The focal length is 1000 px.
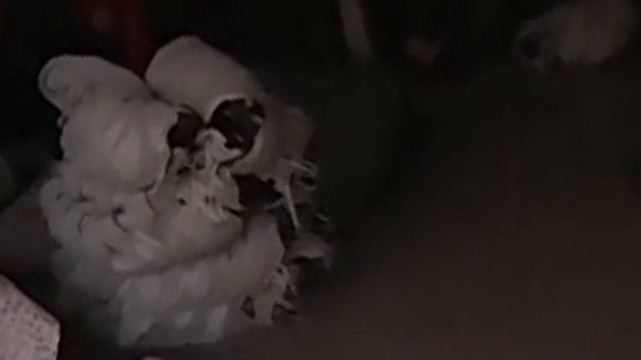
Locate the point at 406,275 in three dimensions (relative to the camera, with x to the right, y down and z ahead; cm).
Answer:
(16.4, 18.3, 189.8)

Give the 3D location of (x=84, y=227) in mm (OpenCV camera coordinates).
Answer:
(-398, 82, 1751)

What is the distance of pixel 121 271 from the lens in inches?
69.78

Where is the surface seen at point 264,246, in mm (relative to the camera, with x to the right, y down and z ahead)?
(-100, 121, 1830)

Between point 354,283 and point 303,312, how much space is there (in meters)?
0.115

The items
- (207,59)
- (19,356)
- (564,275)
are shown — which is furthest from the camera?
(207,59)

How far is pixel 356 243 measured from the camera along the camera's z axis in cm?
194.0

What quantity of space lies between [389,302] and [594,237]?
0.407m

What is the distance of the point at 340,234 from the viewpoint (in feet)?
6.404

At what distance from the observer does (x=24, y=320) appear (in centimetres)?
137.2

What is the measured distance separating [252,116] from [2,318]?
58.4 centimetres

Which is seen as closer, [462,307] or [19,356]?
[19,356]

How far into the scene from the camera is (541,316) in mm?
1737

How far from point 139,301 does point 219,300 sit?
0.137 m

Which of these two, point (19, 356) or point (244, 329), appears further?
point (244, 329)

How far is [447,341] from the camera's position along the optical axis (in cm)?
182.1

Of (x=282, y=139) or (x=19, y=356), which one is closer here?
(x=19, y=356)

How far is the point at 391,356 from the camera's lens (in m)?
1.861

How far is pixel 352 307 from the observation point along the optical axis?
1.893m

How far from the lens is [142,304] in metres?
1.798

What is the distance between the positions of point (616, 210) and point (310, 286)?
585mm

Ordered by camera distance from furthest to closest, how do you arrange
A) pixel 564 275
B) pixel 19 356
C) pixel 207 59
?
pixel 207 59
pixel 564 275
pixel 19 356

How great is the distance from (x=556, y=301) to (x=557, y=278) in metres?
0.042
